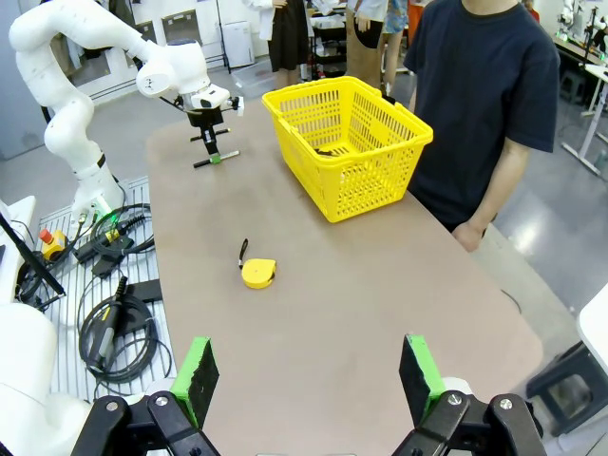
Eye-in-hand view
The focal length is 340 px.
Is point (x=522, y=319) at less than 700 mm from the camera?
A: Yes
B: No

A

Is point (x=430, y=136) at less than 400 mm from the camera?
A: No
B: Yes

A

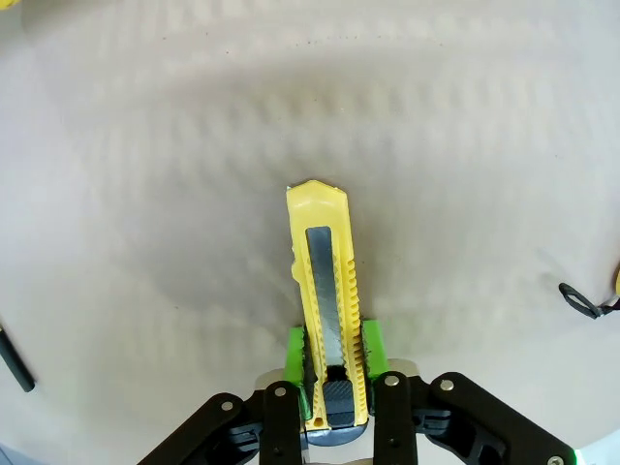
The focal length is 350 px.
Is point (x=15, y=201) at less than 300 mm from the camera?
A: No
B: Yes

B

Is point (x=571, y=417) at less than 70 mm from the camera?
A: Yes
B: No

B

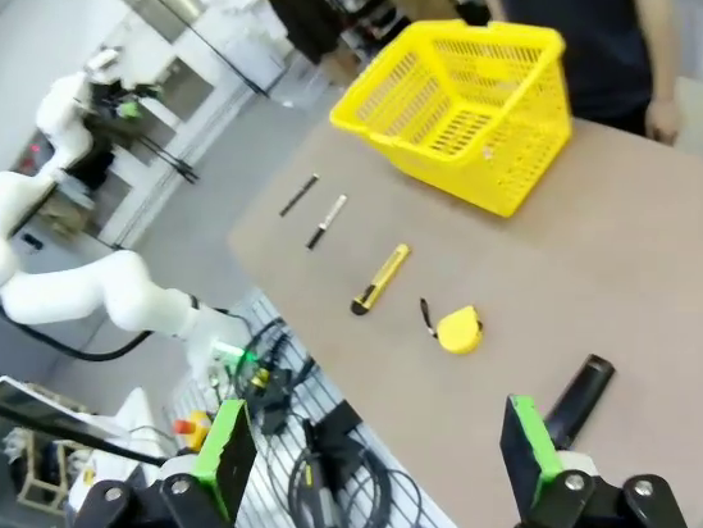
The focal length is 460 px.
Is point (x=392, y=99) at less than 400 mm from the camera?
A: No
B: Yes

A

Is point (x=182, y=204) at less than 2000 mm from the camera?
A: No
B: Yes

A

